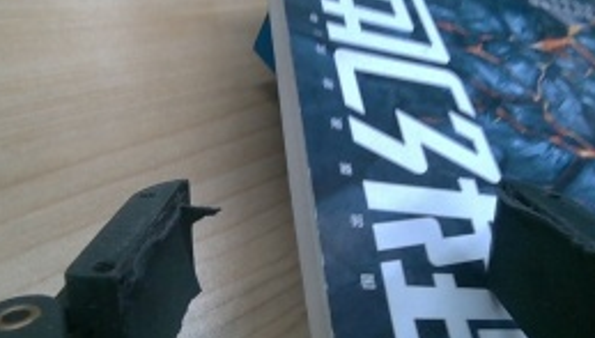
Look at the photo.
Query: Depth of the spot at pixel 1,325 from the viewer in cm? Return JSON.
Result: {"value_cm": 6.1}
Query: how far between the spot at pixel 14,79 and the spot at pixel 405,334
Measure in cm. Return JSON.
Result: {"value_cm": 14.6}
Query: Now determine: the spot at pixel 99,281 or the spot at pixel 14,79, which is farther from the camera? Return JSON.
Result: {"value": "spot at pixel 14,79"}
Query: Seen from the camera, which is farther off, the spot at pixel 405,334 or the spot at pixel 81,247? Return JSON.
Result: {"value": "spot at pixel 81,247"}
Query: Between the spot at pixel 99,281 and the spot at pixel 21,332, what's the distance in cm? Return JSON.
Result: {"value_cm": 1.1}
Query: Depth to the spot at pixel 21,332, please. Measure in cm. Return JSON.
Result: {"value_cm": 5.9}
Query: I'd like the distance from the camera to the spot at pixel 256,244. Measure in cm. Return JSON.
Result: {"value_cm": 15.7}
Query: For the log: distance between the spot at pixel 256,244 and the spot at pixel 1,325 in cm? Return JSON.
Result: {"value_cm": 9.9}
